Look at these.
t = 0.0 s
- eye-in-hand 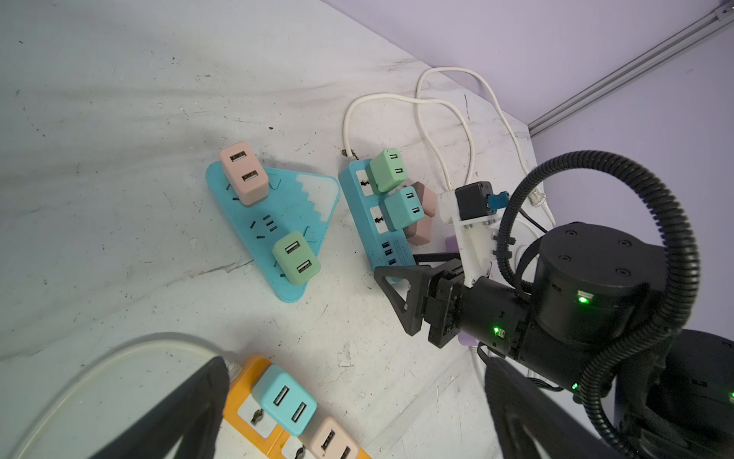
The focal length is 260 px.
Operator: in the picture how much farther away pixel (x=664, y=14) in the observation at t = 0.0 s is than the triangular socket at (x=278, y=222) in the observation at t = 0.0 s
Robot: 24.9 centimeters.
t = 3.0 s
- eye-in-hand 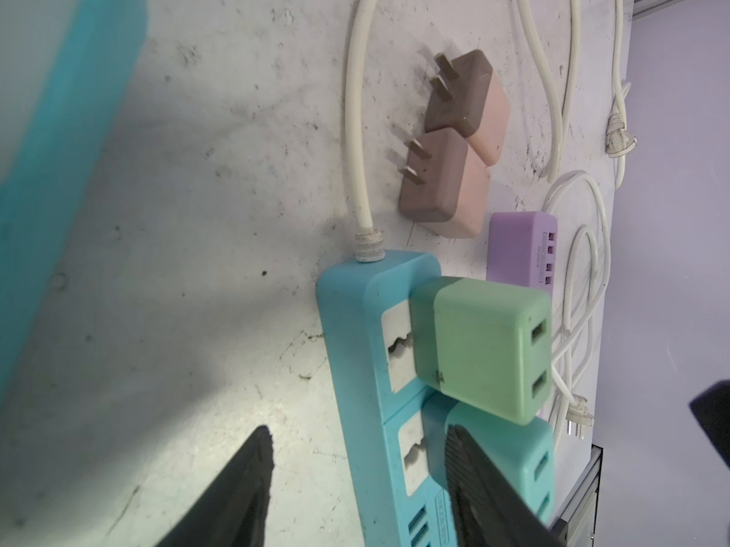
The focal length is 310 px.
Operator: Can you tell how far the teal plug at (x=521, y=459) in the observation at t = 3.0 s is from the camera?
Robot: 11.0 centimeters.
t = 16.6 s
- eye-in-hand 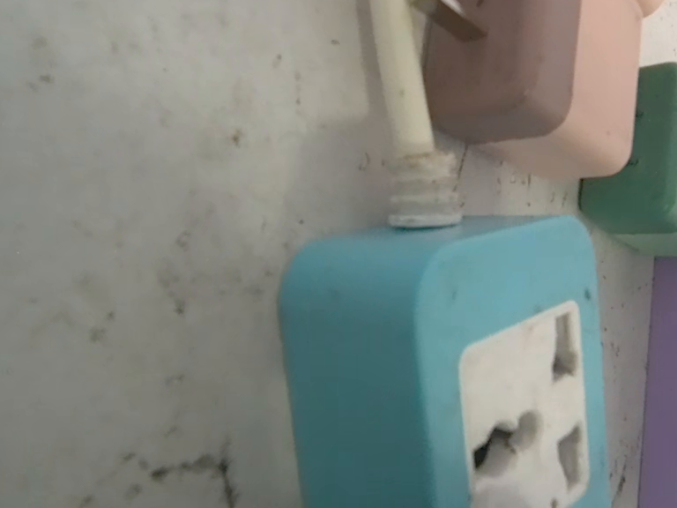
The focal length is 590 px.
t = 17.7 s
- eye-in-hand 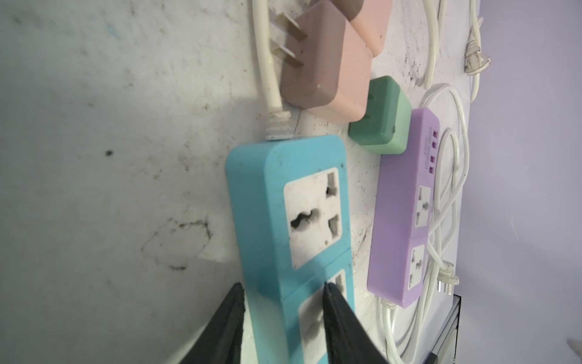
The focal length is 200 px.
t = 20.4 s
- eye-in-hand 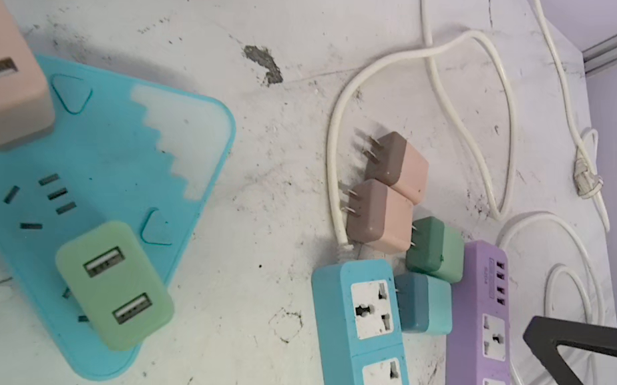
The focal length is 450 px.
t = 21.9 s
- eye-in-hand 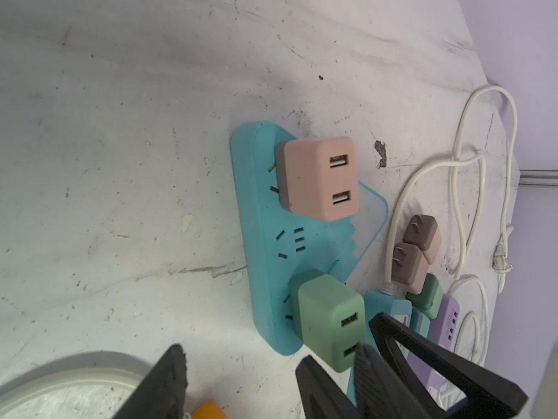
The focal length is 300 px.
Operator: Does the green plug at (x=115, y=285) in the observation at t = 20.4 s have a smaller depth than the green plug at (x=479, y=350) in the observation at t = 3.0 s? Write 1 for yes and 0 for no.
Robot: 0
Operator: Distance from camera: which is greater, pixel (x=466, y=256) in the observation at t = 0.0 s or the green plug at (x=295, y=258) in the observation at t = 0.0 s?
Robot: Pixel (x=466, y=256) in the observation at t = 0.0 s.
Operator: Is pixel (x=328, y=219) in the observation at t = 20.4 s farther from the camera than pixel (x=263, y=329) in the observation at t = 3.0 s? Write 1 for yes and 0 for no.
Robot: 1
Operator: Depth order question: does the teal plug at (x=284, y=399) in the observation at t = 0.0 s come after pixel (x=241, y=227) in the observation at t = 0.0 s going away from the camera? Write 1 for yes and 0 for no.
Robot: 0
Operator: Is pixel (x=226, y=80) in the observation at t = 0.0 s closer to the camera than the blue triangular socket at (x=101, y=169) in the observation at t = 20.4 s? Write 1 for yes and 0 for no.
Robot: 0
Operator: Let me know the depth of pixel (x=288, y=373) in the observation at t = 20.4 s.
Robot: 27.7 centimeters.
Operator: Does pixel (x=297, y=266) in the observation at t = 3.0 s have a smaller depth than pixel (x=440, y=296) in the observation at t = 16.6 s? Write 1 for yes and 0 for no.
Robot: 0
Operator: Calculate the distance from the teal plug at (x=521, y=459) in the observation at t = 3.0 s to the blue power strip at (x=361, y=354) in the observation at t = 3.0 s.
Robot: 6.7 centimeters.
